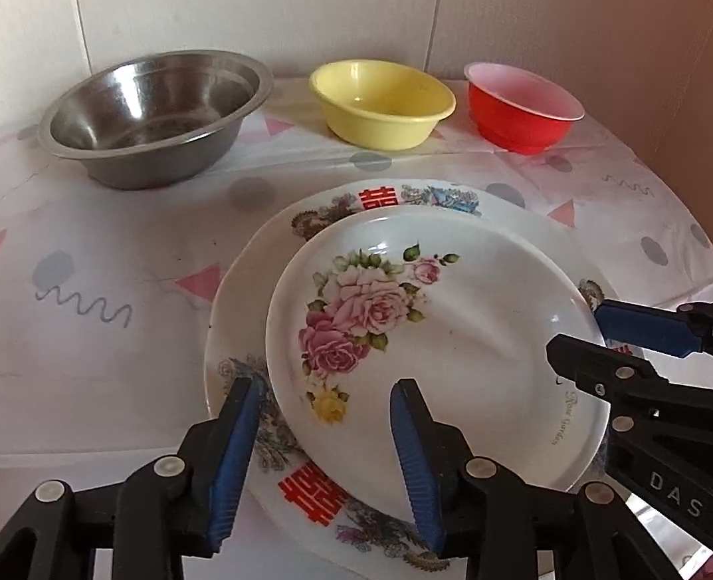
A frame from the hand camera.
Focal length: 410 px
**Question:** Is pixel (197, 165) less than 0.43 meters away from where the picture was taken? Reply YES or NO.
**Answer:** YES

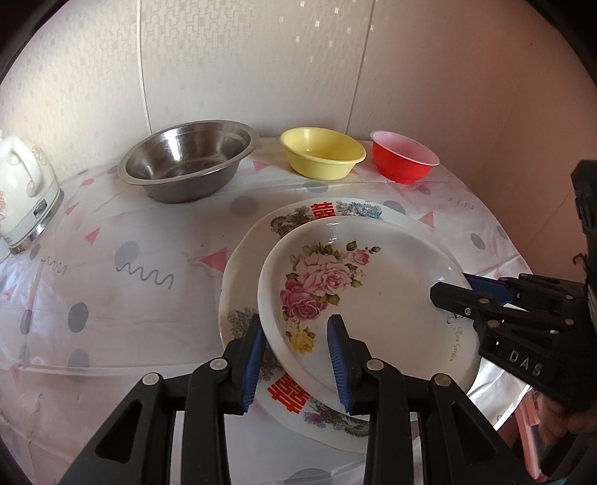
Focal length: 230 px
**Question:** Is pixel (438, 199) less than 0.2 meters away from where the picture was taken? Reply YES or NO.
**Answer:** NO

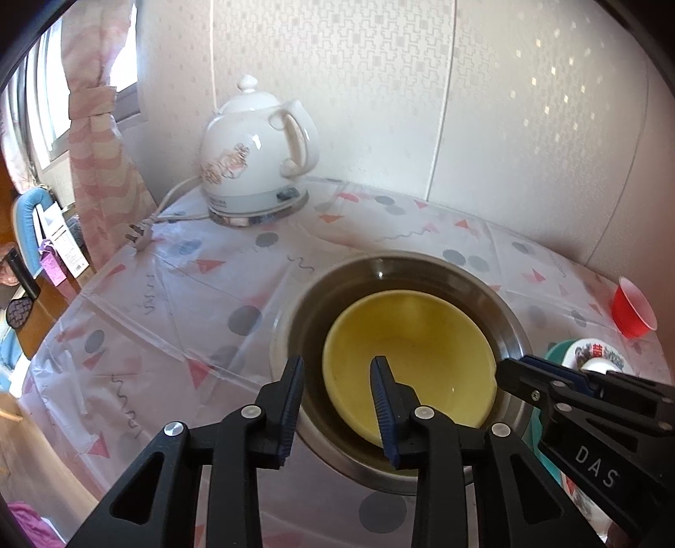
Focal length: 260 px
**Question:** Is pixel (222, 324) less than 0.1 meters away from where the picture was taken? Reply YES or NO.
**Answer:** NO

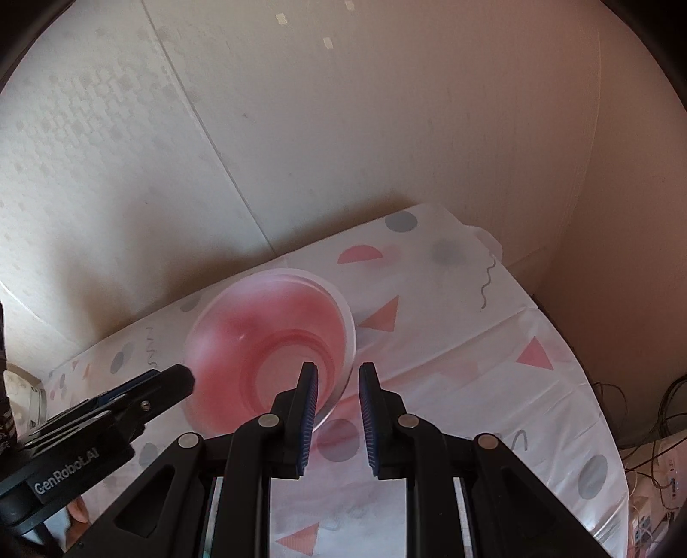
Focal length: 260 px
**Question:** Is pixel (489, 411) less than 0.29 meters away from where the picture was taken? Reply YES or NO.
**Answer:** YES

